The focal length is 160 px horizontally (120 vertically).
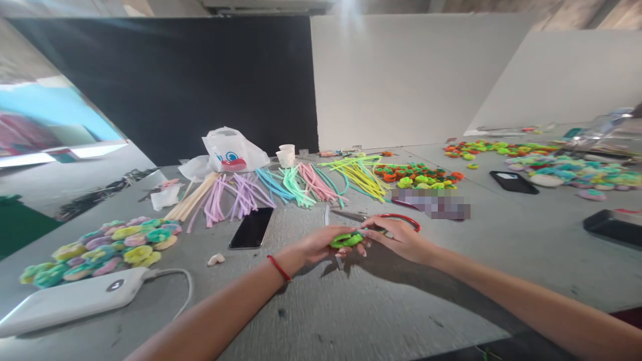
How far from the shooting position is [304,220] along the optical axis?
407 millimetres

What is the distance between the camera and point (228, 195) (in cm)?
53.3

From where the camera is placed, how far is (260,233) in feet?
1.193

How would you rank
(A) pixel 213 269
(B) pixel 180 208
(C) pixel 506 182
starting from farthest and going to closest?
(C) pixel 506 182 → (B) pixel 180 208 → (A) pixel 213 269

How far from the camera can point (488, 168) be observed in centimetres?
61.9

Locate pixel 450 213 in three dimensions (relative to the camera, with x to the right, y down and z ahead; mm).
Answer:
(333, 110, 401)

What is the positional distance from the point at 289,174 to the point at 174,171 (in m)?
0.557

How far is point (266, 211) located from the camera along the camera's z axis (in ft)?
1.416

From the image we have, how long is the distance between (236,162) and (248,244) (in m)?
0.470

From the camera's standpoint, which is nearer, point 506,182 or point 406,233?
point 406,233

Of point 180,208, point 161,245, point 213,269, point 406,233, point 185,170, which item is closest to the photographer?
point 406,233

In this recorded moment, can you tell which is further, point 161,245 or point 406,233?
point 161,245

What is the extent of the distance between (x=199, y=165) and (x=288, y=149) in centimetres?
41.1

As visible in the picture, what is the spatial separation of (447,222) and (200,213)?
0.654m

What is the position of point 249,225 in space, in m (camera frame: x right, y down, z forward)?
(-0.174, 0.145, 0.390)

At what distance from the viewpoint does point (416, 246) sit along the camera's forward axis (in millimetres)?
246

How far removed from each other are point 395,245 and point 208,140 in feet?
2.394

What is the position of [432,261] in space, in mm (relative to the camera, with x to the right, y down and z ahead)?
(170, 161, 236)

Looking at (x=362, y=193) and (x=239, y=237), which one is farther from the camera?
(x=362, y=193)

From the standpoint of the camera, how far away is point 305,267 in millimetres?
293

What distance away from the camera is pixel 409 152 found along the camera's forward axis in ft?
2.651

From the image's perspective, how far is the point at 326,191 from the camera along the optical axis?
504 mm

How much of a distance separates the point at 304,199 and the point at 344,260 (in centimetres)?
22.1
